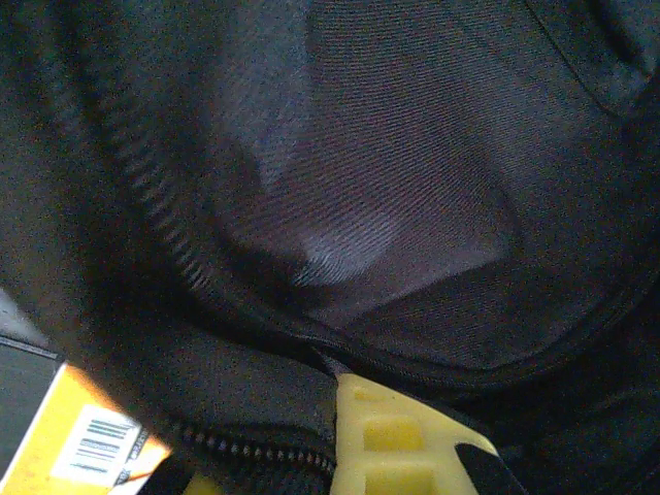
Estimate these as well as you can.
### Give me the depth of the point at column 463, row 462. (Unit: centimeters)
5.8

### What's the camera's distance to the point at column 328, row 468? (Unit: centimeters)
6.4

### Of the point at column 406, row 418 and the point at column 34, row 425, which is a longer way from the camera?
point at column 34, row 425

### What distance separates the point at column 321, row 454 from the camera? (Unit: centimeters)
6.4

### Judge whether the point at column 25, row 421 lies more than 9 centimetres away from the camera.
yes

